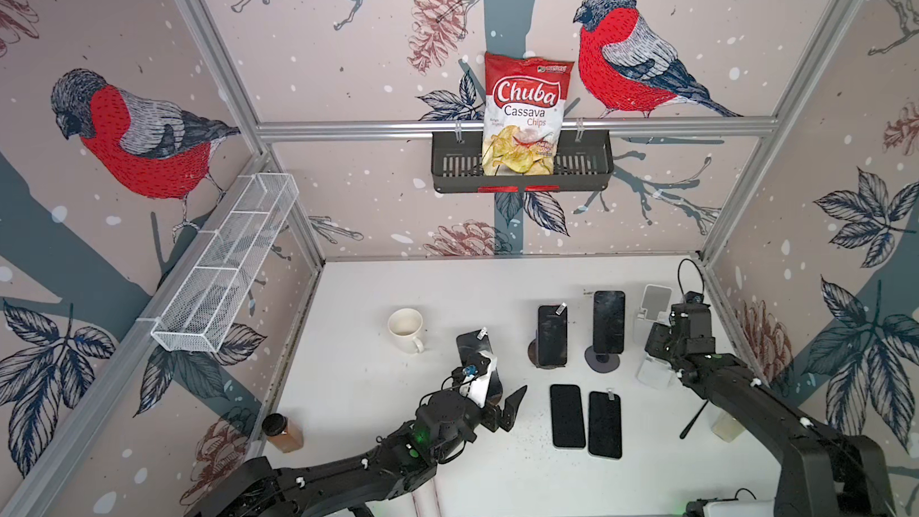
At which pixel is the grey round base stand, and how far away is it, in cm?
(603, 362), 100.4 cm
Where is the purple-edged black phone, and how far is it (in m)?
(552, 328), 0.957 m
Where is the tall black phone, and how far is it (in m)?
(609, 329), 0.943 m
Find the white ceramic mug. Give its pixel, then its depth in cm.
(405, 324), 100.2 cm
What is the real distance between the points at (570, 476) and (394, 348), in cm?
50.3
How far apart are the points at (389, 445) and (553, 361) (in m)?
0.457
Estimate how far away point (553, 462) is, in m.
0.852
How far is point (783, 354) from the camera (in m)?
0.956
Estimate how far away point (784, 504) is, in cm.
45.8
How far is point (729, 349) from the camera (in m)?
1.033
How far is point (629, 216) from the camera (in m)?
1.180
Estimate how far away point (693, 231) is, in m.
1.218
